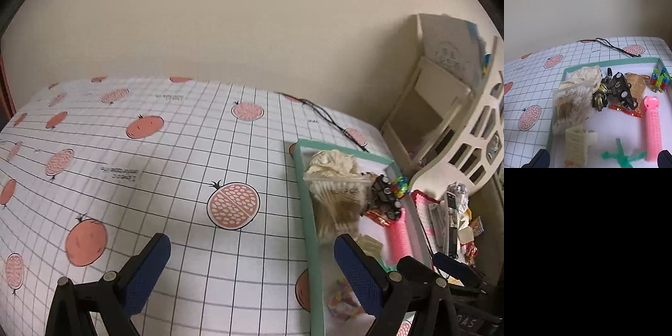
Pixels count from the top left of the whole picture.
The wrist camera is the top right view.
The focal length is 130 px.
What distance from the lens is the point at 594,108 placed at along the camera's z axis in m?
0.231

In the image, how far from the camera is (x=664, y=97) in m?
0.220

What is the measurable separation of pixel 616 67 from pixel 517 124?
0.275m

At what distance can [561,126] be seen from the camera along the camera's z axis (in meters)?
0.212

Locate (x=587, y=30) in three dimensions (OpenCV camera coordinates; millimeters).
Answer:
(-6, -229, 526)

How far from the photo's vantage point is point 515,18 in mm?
504

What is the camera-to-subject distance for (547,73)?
383mm

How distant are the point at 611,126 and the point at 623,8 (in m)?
0.440

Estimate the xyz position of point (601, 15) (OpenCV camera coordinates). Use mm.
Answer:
(43, -278, 470)

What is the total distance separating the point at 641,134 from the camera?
18.2 centimetres

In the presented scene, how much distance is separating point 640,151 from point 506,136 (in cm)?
29.7

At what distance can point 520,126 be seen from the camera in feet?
0.869

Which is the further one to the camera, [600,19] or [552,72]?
[600,19]

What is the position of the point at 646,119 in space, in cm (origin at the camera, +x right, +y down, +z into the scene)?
(8.8, 5.2, 17.7)

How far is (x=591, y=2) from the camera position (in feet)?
1.432

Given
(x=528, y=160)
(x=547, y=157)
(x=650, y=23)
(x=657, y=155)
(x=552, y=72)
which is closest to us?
(x=547, y=157)

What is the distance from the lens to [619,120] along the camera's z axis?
21.1cm

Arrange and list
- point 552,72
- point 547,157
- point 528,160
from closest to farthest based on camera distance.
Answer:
point 547,157 → point 528,160 → point 552,72

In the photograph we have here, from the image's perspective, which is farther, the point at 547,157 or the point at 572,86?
the point at 572,86

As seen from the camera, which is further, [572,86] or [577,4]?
[577,4]

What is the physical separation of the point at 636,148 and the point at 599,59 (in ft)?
0.855

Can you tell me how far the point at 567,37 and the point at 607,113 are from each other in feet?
1.474

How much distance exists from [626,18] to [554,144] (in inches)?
19.33
